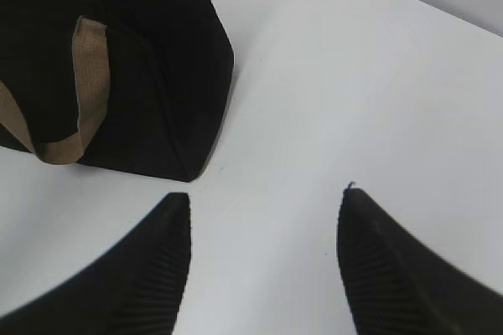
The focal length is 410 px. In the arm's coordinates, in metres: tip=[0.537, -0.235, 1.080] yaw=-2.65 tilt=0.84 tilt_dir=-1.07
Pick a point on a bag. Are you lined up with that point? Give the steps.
Bag: at (116, 52)
Going straight down, the gripper lands at: (265, 289)
Offset right in the picture ≈ -0.106 m
Offset up in the picture ≈ 0.152 m
Picture right, in the arm's axes = (cos(yaw), sin(yaw)) = (cos(-2.65), sin(-2.65)) = (-0.882, -0.472)
Picture up, in the arm's axes = (-sin(yaw), cos(yaw)) = (0.472, -0.882)
Move = offset right · picture right + offset up · picture up = -0.106 · (-0.882, -0.472) + 0.152 · (0.472, -0.882) = (0.165, -0.084) m
Target = tip + move = (0.537, -0.235) + (0.165, -0.084) = (0.702, -0.319) m
Length of the move = √(0.165² + (-0.084)²) = 0.185 m
Lined up (within 0.02 m)? 0.185 ≥ 0.02, so no
